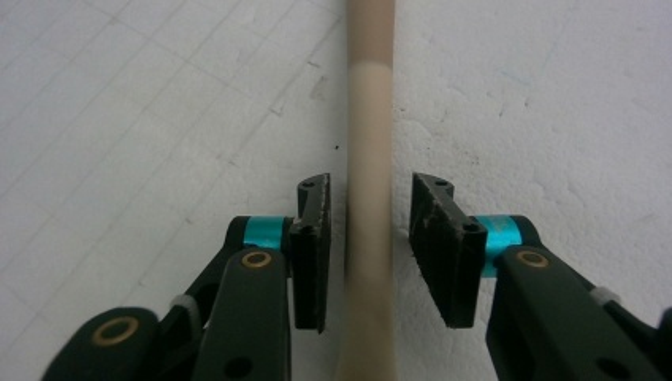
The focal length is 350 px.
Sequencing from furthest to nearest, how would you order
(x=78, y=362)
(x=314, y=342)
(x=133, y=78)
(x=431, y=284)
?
(x=133, y=78) → (x=314, y=342) → (x=431, y=284) → (x=78, y=362)

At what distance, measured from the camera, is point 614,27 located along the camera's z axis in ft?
0.428

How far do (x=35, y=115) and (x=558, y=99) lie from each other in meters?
0.190

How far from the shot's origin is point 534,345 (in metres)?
0.053

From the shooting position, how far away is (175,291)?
0.107 meters

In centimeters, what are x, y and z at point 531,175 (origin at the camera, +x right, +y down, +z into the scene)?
(6.6, -0.5, 11.5)

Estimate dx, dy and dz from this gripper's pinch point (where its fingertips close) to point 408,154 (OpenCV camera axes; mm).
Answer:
(16, -19, 6)

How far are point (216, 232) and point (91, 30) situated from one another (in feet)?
0.326

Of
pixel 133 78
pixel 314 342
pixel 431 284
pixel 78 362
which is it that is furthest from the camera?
pixel 133 78

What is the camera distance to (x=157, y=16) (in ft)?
0.449

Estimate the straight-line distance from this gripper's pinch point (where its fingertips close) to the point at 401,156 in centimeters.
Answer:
2.3

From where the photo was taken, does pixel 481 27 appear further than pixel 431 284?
Yes

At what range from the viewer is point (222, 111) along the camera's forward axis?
0.407 feet

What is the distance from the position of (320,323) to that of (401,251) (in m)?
0.040

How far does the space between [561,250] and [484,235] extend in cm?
5.9

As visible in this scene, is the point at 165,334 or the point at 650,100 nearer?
the point at 165,334

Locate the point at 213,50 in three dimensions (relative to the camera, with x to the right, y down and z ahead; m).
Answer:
(-0.047, -0.054, 0.132)

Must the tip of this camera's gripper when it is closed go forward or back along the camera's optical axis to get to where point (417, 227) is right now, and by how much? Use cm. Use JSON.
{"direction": "back", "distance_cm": 2.3}

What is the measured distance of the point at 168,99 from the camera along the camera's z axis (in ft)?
0.414

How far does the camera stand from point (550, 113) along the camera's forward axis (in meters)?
0.121

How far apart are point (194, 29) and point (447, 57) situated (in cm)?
9.9

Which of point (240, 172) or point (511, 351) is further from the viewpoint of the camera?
point (240, 172)

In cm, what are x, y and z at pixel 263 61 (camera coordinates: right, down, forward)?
(-2.7, -4.9, 13.0)

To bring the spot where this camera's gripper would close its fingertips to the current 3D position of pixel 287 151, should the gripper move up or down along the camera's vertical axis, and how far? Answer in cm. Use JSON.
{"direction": "up", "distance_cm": 2.0}

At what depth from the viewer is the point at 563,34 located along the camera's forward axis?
130 millimetres

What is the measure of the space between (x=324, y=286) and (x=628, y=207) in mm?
105

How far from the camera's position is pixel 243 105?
0.125m
